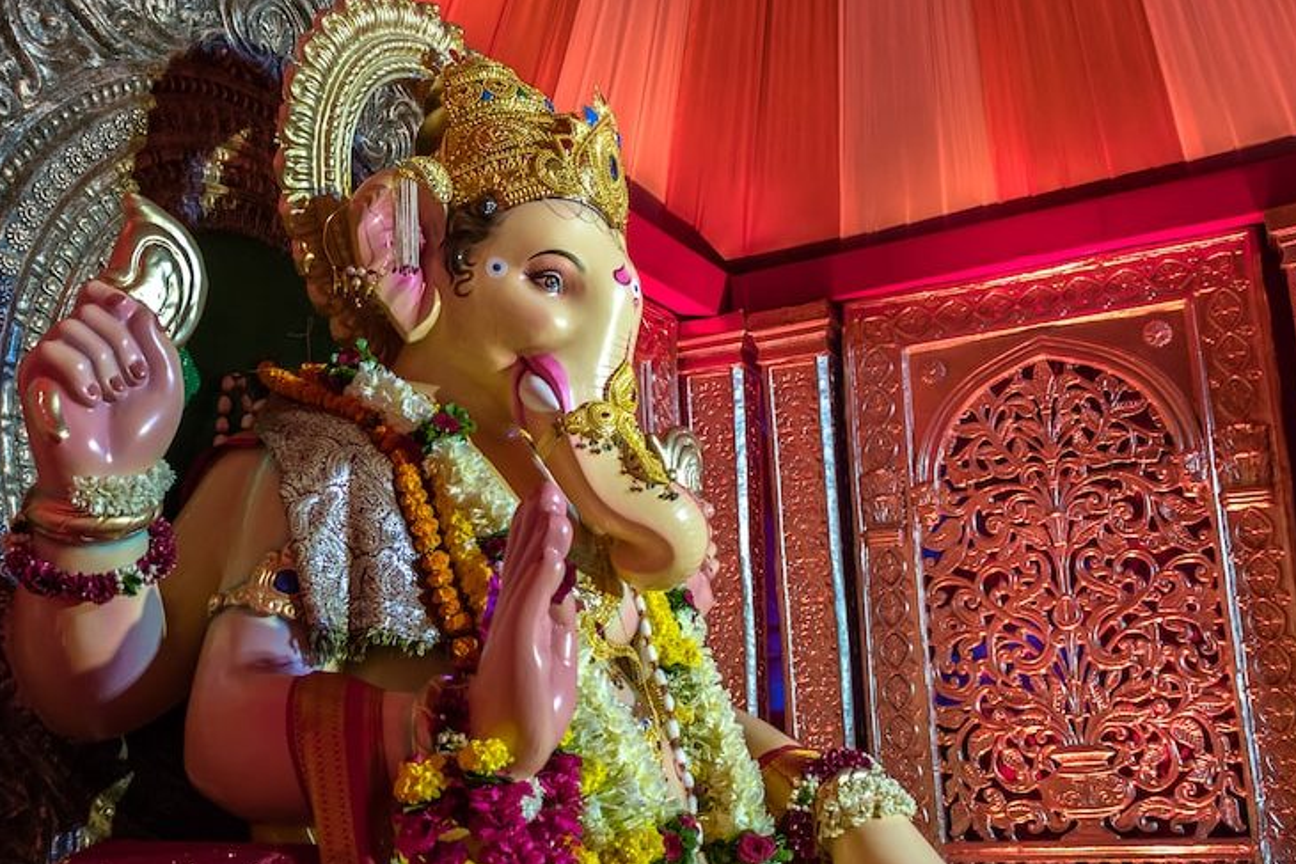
The flower garland at (405, 492) lies at roughly 260cm from the camera.
Measured point to point, the beaded bracelet at (91, 582) and the white flower garland at (636, 769) are 81cm apart.
Looking at the beaded bracelet at (91, 582) and the golden crown at (455, 135), what sits nearer the lens is the beaded bracelet.
In this image, the depth of the point at (261, 9) is roughly 311cm.
